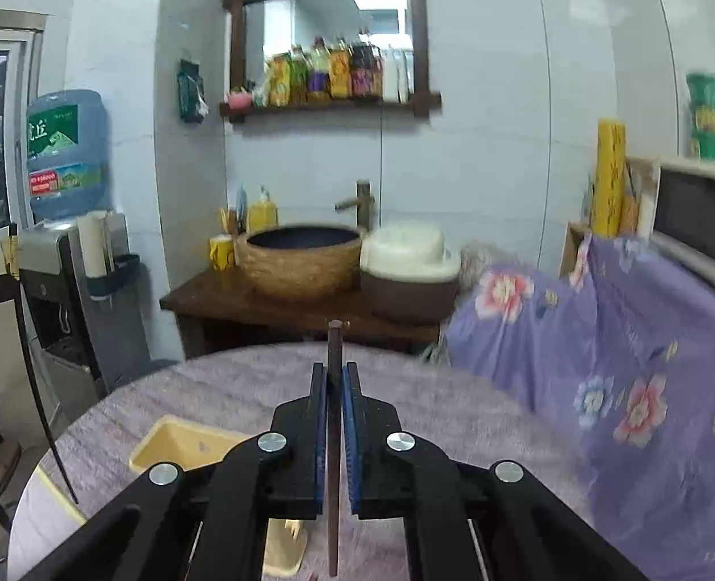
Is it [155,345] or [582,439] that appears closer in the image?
[582,439]

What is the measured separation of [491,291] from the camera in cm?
78.2

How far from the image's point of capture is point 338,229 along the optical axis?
44.09 inches

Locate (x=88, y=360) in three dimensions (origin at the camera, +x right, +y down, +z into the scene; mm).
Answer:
(-812, 221, 821)

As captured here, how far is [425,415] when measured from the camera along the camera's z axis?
520 mm

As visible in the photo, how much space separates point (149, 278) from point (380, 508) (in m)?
1.140

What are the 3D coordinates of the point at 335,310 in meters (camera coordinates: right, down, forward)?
(-0.054, 0.051, 0.880)

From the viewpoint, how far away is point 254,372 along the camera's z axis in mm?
620

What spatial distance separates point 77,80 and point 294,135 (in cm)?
85.9

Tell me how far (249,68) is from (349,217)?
0.696 meters

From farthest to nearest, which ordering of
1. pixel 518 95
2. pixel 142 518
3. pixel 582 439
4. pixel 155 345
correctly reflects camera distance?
pixel 155 345
pixel 518 95
pixel 582 439
pixel 142 518

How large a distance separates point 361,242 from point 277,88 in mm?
607

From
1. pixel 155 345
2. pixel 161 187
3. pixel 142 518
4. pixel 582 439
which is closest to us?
pixel 142 518

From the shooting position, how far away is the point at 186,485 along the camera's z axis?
0.201 ft

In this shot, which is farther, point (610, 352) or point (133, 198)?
point (133, 198)

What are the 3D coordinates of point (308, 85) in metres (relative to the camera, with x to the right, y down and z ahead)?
(-0.150, -0.668, 0.998)

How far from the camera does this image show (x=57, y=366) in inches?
33.12

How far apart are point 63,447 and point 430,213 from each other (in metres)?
1.198

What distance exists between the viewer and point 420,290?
76.0 cm

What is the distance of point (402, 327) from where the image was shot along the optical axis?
81.9 cm

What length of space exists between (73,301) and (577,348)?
1.349 m

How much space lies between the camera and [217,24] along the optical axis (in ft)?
3.147
